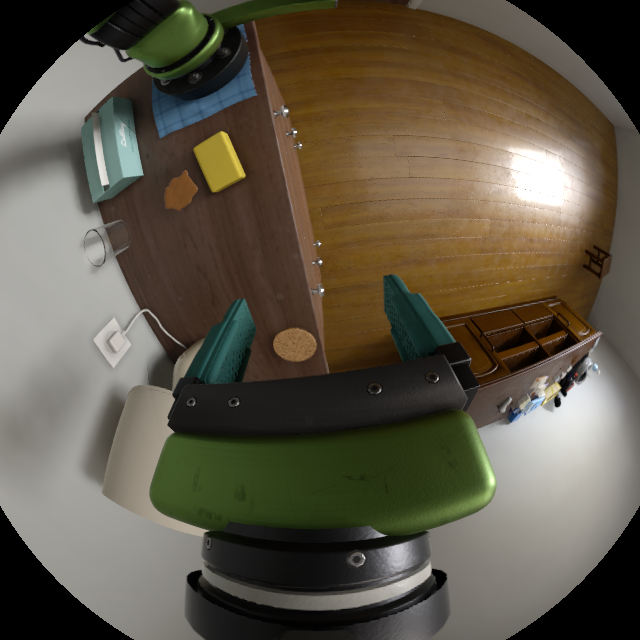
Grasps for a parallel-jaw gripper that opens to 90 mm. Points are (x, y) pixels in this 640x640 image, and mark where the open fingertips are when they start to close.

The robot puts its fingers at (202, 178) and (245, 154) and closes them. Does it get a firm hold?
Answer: Yes

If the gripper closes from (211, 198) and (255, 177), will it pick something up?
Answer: No

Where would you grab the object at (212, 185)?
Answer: [[201, 172], [244, 152]]

